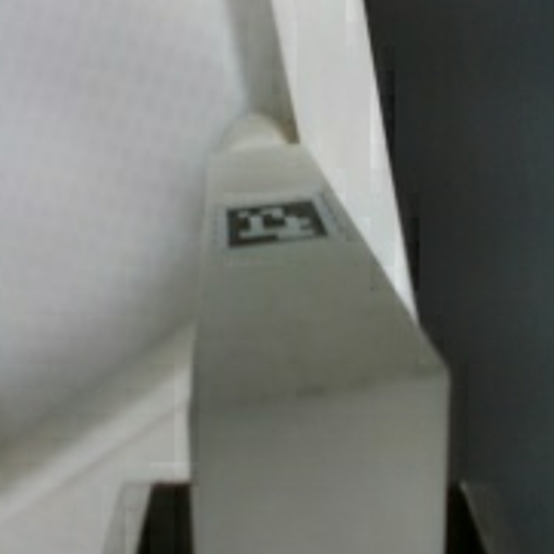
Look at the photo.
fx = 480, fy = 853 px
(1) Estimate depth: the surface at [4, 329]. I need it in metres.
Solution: I'd say 0.194 m.
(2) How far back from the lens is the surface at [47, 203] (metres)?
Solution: The camera is 0.186 m from the surface at [47, 203].
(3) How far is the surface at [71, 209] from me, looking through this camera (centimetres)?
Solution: Roughly 18.7 cm from the viewpoint.
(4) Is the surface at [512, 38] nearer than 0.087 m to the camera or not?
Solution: No
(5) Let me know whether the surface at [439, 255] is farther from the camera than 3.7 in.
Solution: Yes
